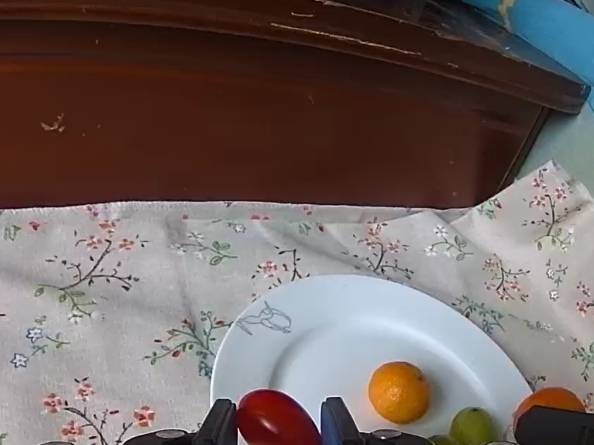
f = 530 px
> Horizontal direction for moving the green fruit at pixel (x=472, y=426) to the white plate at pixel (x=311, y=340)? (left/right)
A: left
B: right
A
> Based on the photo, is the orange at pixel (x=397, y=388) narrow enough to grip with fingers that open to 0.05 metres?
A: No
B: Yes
B
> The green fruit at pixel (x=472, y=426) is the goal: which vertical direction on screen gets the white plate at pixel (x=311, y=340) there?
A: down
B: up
A
